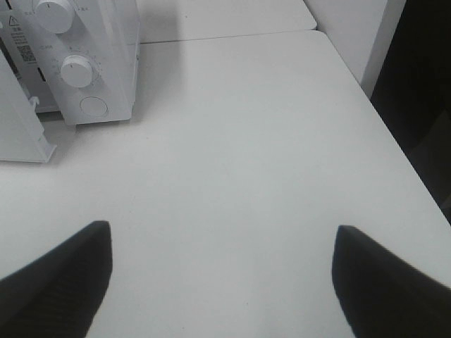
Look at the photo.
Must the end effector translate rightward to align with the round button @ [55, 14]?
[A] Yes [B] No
B
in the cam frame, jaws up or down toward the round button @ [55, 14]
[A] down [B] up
B
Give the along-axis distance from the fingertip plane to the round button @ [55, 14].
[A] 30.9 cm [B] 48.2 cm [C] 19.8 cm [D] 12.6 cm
A
